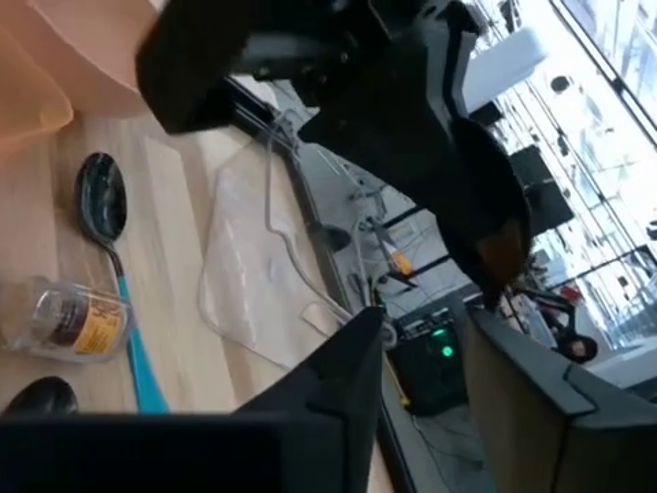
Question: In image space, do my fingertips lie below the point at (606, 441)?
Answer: no

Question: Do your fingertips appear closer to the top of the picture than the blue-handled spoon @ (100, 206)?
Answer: no

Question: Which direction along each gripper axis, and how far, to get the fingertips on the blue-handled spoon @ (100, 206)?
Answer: left: 0.210 m, down: 0.025 m and forward: 0.208 m

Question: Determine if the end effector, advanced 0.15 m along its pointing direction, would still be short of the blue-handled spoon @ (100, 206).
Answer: yes

